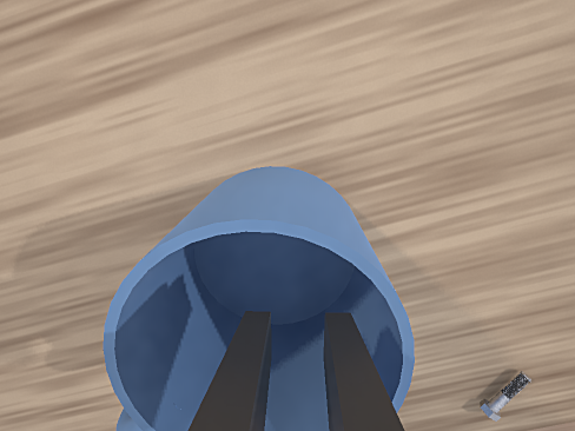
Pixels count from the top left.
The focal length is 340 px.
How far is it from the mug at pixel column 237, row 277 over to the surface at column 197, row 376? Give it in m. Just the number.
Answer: 0.050
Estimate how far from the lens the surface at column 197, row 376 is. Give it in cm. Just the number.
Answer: 12.4
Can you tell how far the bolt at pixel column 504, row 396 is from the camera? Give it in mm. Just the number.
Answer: 177
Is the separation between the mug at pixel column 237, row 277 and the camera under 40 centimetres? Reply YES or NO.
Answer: YES.
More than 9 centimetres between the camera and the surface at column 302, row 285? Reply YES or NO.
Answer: YES.
